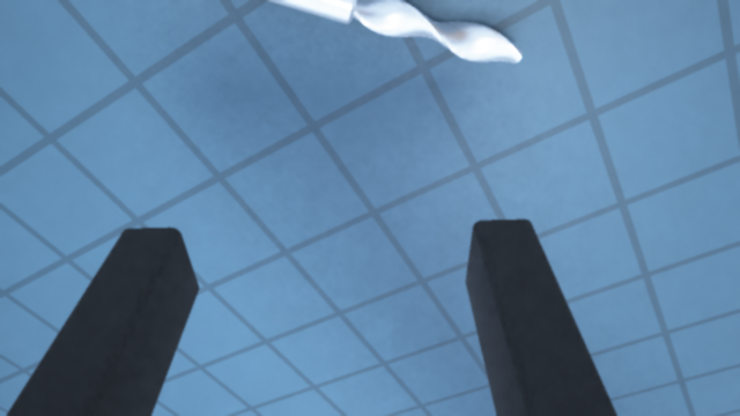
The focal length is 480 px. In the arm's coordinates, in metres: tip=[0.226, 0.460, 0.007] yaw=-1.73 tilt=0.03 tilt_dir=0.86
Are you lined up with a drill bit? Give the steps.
Drill bit: at (415, 24)
Where the gripper would land: (352, 85)
Error right in the picture ~ 0.024 m
Error up in the picture ~ 0.025 m
Picture right, in the arm's axes = (cos(yaw), sin(yaw)) = (cos(-1.73), sin(-1.73)) = (-0.159, -0.987)
Picture up, in the arm's axes = (-sin(yaw), cos(yaw)) = (0.987, -0.159)
Move = error right * picture right + error up * picture up = 0.024 * (-0.159, -0.987) + 0.025 * (0.987, -0.159) = (0.021, -0.028) m
New position = tip + move = (0.226, 0.460) + (0.021, -0.028) = (0.247, 0.432) m
Length of the move = sqrt(0.021**2 + (-0.028)**2) = 0.035 m
Lined up (within 0.02 m)? 0.035 >= 0.02, so no
